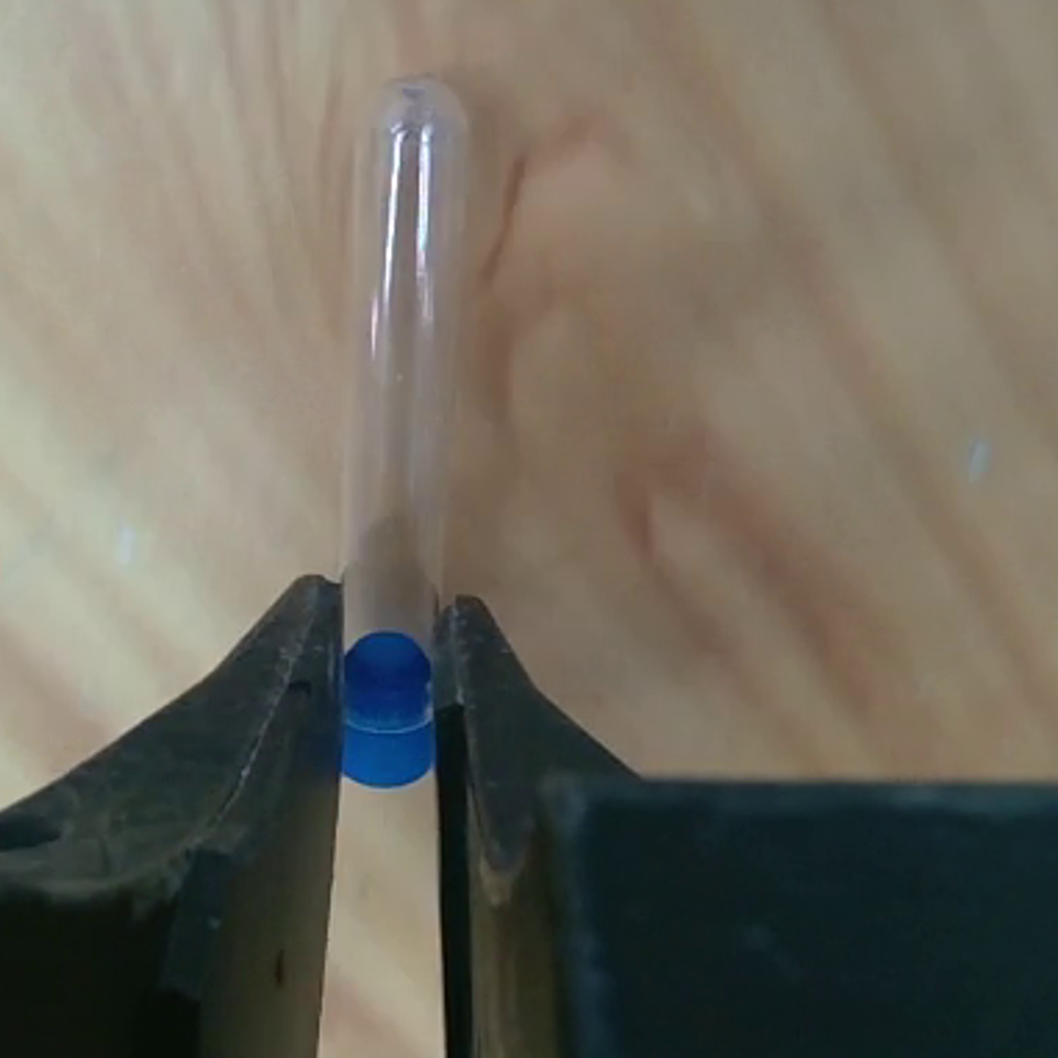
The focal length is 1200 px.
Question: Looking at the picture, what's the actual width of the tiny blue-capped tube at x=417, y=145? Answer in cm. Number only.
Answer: 1.3

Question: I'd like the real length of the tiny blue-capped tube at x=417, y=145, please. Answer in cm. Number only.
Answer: 8.3

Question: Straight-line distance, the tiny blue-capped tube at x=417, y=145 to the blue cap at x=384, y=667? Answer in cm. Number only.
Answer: 6.1

